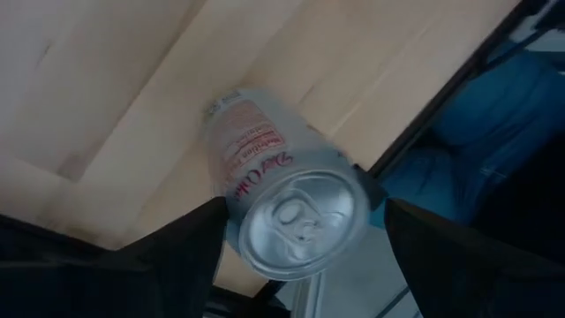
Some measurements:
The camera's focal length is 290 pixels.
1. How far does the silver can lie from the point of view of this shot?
4 in
